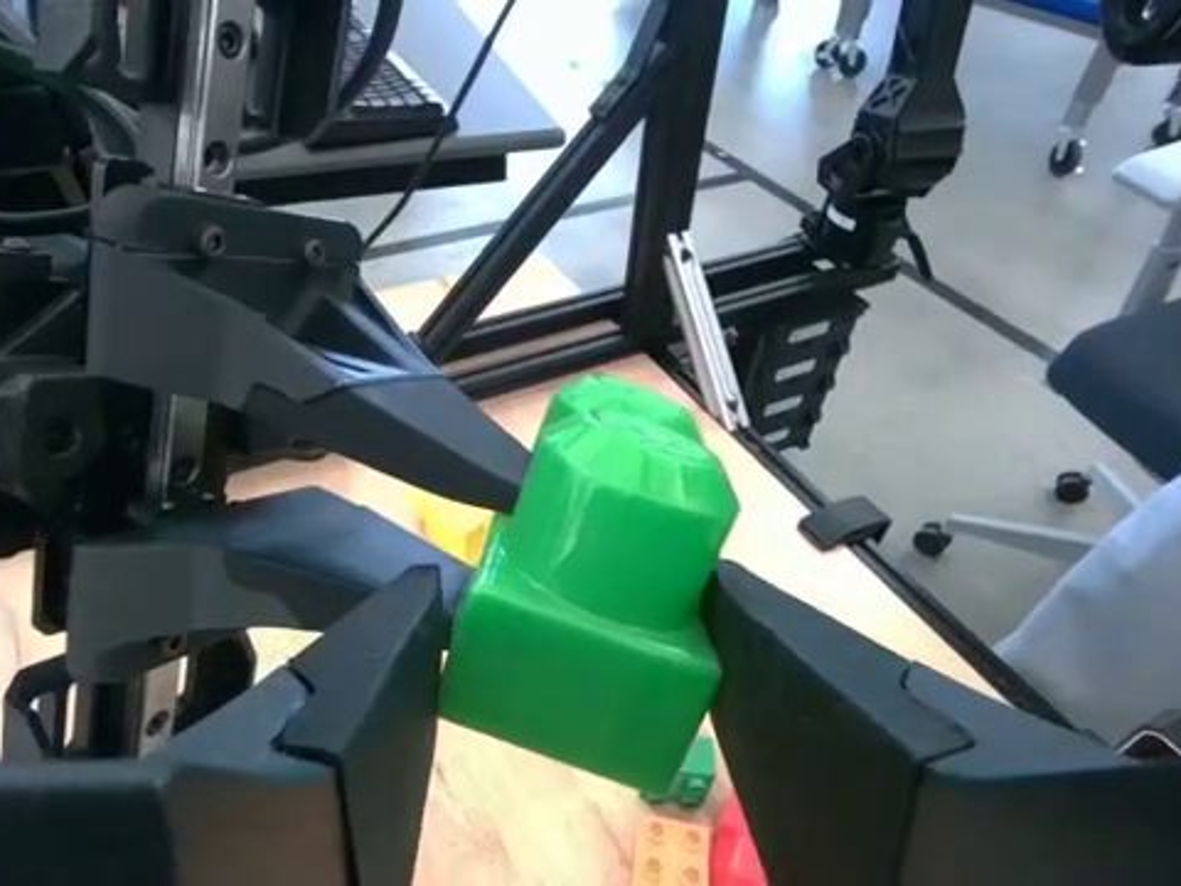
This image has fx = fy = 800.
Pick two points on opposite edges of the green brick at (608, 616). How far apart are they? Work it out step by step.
True size ≈ 5.2 cm
Edge pixels: (555, 759), (687, 409)
Apparent size = √((687 − 555)² + (759 − 409)²) = 374 px
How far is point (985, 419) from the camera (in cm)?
190.7
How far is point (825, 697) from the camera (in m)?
0.070
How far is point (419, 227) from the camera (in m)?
2.465
